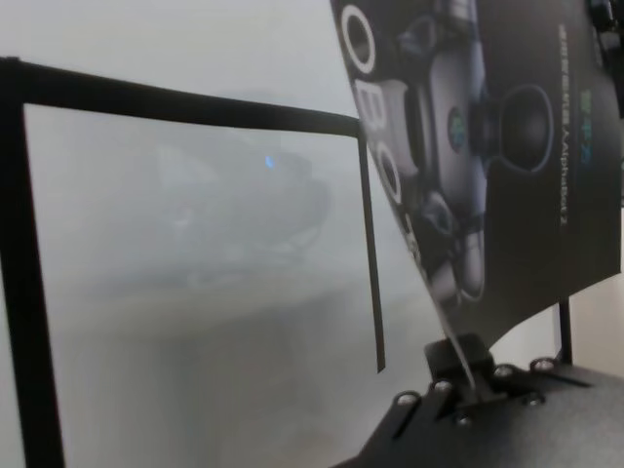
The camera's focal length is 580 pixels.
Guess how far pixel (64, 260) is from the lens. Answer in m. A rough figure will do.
Somewhere near 0.23 m.

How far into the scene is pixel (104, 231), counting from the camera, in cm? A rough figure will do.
Close to 25 cm.

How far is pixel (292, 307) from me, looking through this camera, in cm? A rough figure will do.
It's about 37 cm away.

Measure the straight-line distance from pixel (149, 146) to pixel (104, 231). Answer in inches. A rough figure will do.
My estimate is 2 in.

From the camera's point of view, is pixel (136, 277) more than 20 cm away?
yes

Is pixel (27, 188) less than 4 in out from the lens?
no

